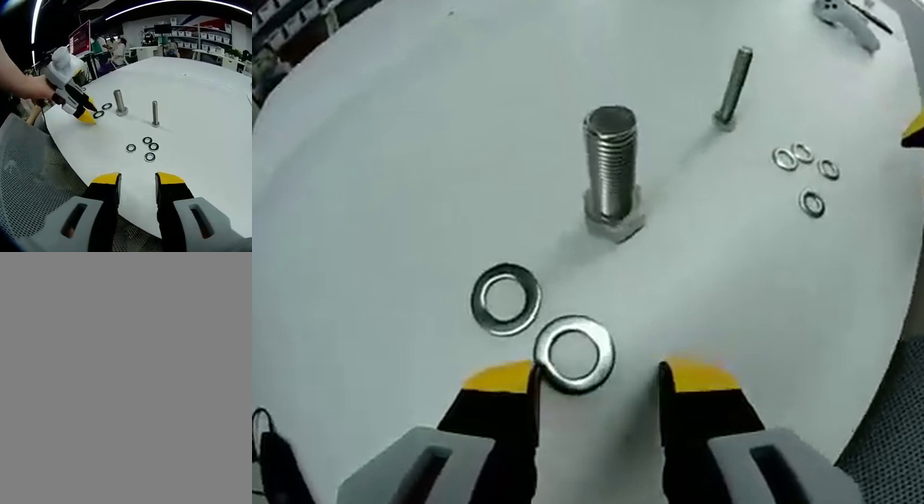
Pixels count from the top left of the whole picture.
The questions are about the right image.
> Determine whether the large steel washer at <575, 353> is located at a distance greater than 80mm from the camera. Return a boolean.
true
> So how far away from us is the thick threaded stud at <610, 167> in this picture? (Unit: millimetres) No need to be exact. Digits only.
111
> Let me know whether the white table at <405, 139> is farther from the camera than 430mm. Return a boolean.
false
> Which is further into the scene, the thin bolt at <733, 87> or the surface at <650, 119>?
surface at <650, 119>
